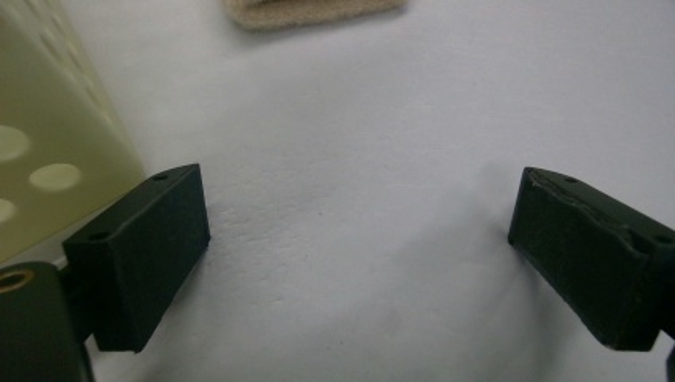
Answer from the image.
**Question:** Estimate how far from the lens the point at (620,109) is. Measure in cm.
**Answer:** 12.4cm.

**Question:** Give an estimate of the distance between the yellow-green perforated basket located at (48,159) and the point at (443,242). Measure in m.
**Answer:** 0.101m.

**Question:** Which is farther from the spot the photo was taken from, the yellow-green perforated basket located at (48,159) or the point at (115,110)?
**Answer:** The point at (115,110).

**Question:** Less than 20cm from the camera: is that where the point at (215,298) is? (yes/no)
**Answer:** Yes.

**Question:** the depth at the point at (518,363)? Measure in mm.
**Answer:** 88mm.

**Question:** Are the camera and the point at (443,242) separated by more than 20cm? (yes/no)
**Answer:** No.

